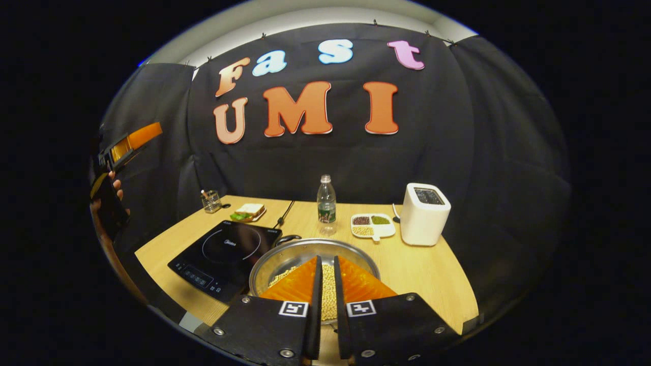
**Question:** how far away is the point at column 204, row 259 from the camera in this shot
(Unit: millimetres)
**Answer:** 268 millimetres

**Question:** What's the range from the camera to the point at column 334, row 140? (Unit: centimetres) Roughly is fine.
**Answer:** 72 centimetres

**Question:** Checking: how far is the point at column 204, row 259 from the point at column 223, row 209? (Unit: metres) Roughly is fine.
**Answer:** 0.42 metres

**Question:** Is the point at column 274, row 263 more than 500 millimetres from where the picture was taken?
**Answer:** no

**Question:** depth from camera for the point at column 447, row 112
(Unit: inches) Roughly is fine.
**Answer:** 23 inches

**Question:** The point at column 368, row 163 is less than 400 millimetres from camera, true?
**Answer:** no

